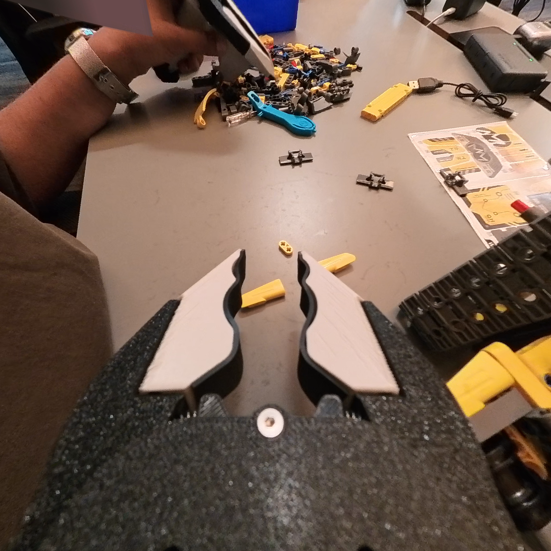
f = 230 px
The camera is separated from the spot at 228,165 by 265 mm.
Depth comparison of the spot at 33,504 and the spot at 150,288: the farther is the spot at 150,288.
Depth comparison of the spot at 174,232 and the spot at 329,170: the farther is the spot at 329,170.
